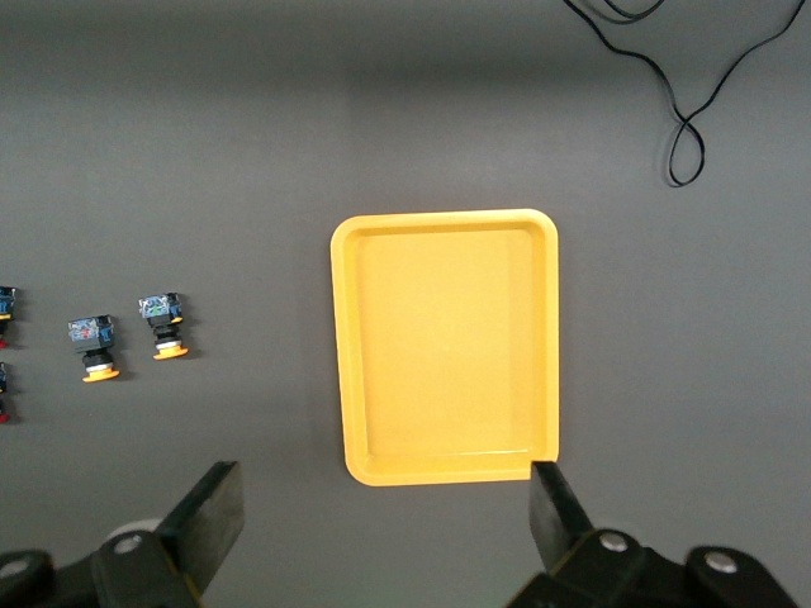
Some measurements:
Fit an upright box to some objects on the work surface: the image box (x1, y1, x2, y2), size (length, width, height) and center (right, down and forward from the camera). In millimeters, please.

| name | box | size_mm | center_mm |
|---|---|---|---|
| small black yellow toy | [139, 293, 189, 360] | [78, 43, 30] | [-293, 26, 605] |

